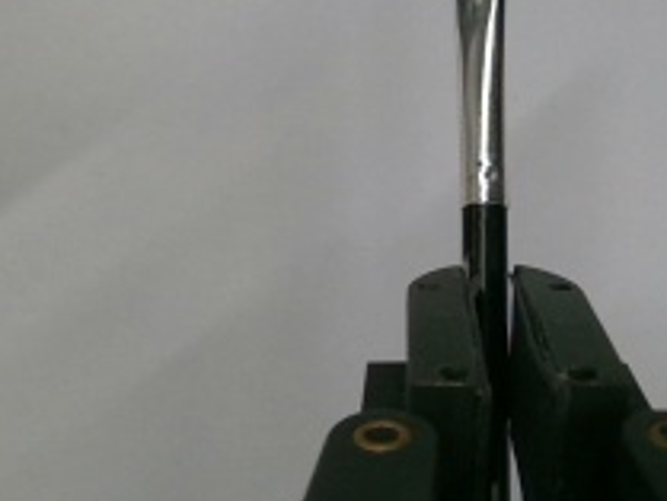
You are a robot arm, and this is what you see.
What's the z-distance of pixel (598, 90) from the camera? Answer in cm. 18.1cm.
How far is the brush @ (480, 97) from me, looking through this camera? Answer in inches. 4.0in.
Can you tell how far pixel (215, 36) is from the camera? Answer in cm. 19.9cm.
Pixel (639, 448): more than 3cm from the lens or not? Yep.
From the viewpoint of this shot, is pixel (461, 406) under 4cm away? Nope.
